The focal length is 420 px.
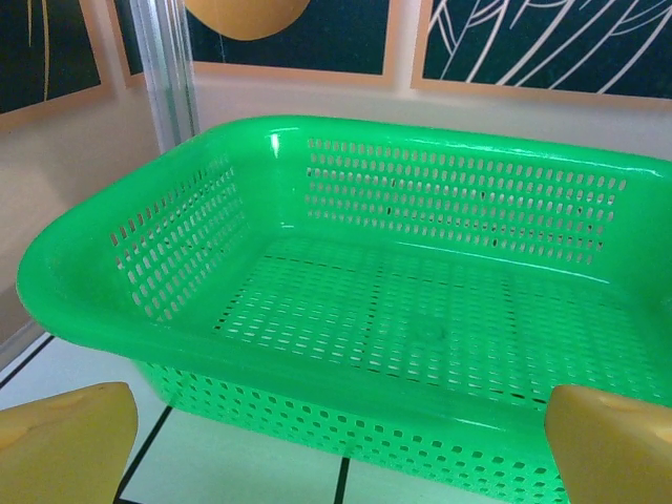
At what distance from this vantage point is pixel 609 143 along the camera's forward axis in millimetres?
431

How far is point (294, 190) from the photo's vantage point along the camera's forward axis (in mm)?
356

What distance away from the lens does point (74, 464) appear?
7.4 centimetres

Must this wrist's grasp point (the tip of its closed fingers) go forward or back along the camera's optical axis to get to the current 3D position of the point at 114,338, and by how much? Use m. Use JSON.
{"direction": "forward", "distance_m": 0.048}

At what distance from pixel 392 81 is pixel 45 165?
1.094 feet

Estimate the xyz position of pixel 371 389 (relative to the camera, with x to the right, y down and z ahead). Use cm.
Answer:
(1.1, 4.0, 12.4)

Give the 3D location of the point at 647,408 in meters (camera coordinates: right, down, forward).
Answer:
(0.059, 0.029, 0.078)

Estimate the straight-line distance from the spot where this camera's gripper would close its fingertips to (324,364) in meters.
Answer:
0.038

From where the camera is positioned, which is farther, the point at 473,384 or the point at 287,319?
the point at 287,319

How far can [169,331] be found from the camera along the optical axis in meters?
0.142

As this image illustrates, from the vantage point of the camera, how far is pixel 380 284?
1.024ft

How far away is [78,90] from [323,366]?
36.6 cm

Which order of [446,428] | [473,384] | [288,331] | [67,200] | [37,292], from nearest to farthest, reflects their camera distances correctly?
[446,428], [37,292], [473,384], [288,331], [67,200]

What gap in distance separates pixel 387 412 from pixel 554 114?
1.365ft

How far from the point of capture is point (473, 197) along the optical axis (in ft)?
1.081

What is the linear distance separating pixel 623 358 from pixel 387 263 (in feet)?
0.555

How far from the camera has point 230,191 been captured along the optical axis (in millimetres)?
318

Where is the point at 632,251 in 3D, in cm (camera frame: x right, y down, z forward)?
(22.4, -0.2, 30.8)

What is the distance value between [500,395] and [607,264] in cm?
16.3

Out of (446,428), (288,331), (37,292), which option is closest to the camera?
(446,428)

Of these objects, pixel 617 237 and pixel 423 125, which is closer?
pixel 617 237

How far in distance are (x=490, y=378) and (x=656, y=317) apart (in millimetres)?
145

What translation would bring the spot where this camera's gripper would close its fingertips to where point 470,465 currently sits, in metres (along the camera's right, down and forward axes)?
(0.053, 0.050, 0.071)

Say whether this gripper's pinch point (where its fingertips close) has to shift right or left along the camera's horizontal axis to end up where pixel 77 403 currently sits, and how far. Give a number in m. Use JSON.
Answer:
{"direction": "left", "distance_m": 0.051}

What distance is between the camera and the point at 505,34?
1.305ft

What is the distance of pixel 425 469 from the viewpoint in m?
0.186
